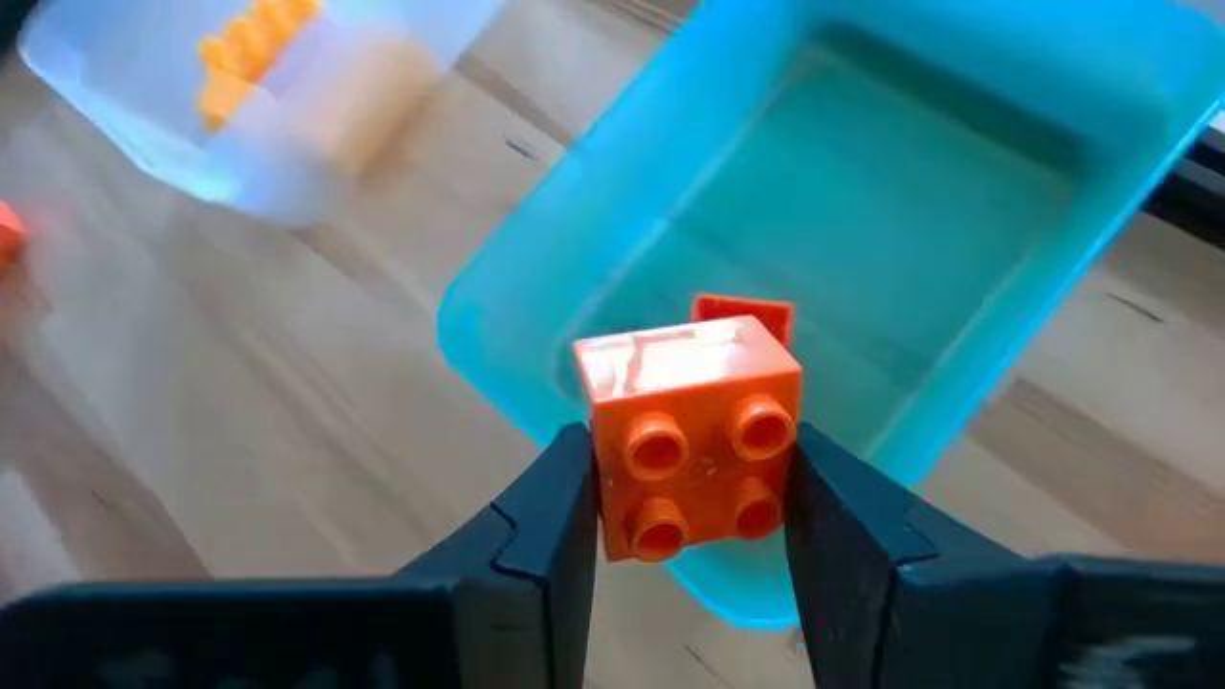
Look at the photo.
gripper opening for the orange block at pixel (691,383):
2.9 cm
direct distance the teal bin at pixel (877,161)–the orange block at pixel (691,383):
17.6 cm
the orange block at pixel (691,383) vs the teal bin nearer:
the orange block
